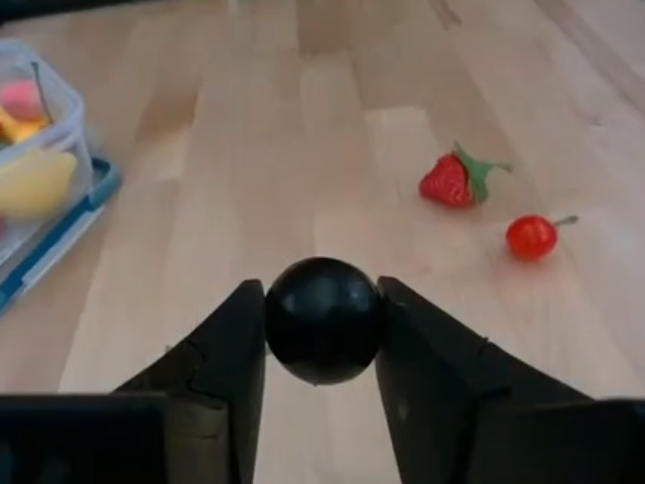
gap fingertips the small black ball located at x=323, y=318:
0.020 meters
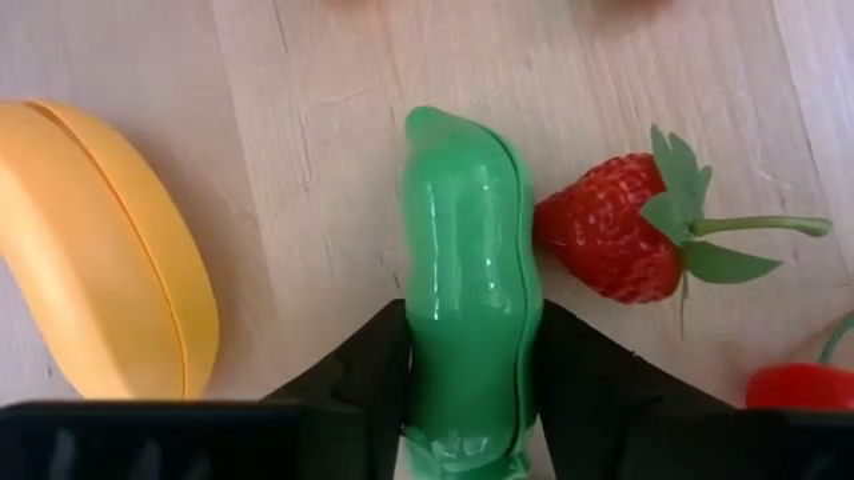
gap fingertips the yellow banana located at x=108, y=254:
0.080 meters
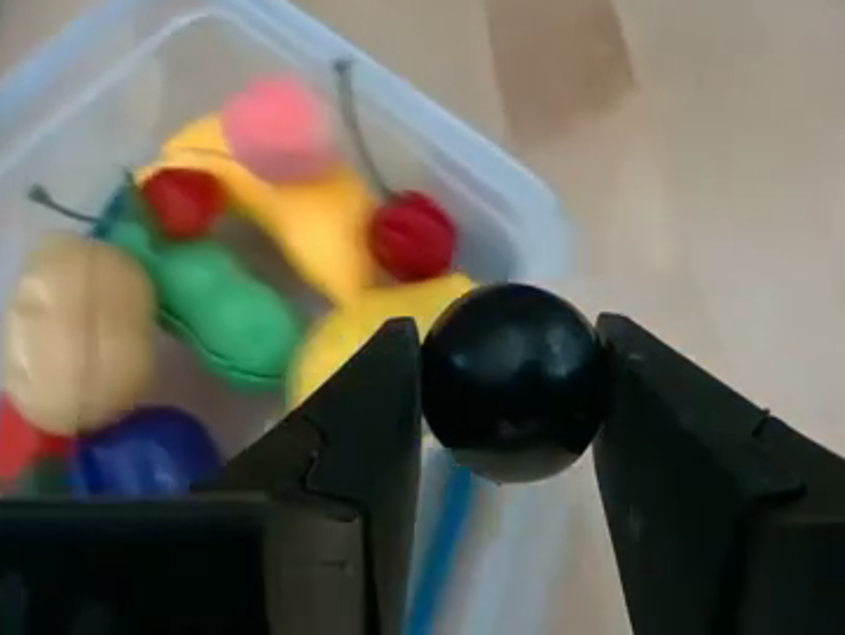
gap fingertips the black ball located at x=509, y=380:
0.022 meters
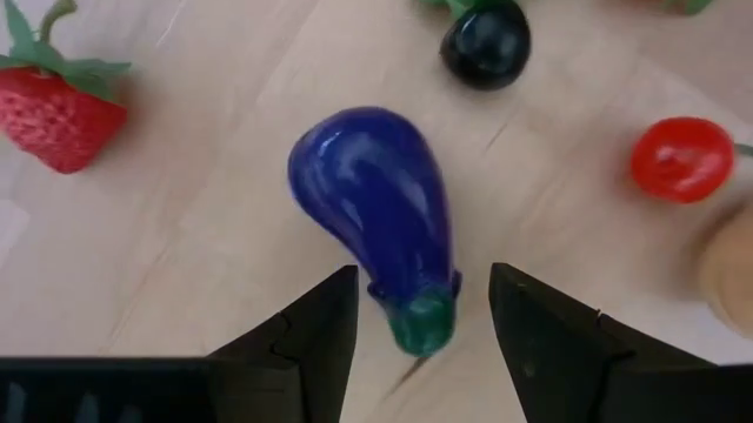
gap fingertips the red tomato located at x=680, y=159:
0.080 meters
